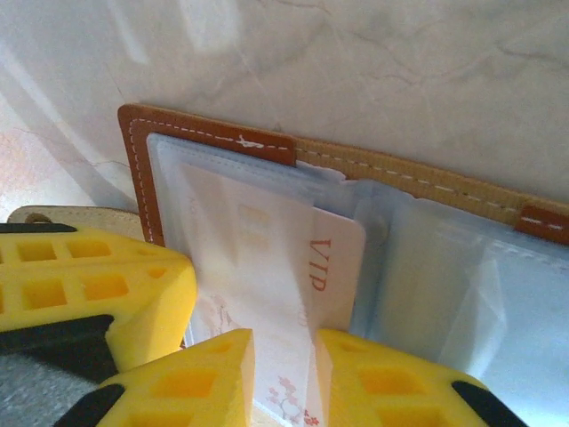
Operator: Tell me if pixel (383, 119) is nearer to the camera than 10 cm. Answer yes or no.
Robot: Yes
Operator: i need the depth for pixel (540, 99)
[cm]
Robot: 5.4 cm
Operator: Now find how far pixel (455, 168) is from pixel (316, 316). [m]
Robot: 0.046 m
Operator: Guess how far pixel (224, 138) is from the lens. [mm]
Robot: 85 mm
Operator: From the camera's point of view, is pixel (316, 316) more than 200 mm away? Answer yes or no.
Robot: No
